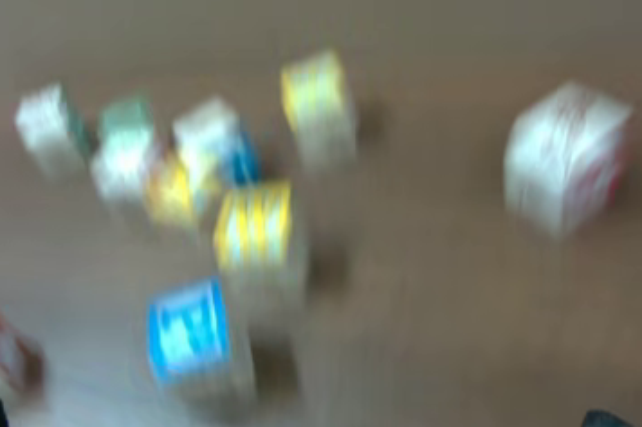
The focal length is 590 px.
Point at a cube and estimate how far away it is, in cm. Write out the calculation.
Position in the image: (568, 136)
Opposite edges: (512, 130), (617, 182)
Span in the image = √((617 − 512)² + (182 − 130)²) = 117 px
Real span ≈ 4.3 cm
Depth = focal length × real span ÷ span in the image = 590 × 4.3 ÷ 117 = 21.7 cm
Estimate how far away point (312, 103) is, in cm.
28.5
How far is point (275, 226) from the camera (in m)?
0.228
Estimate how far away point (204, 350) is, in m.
0.197
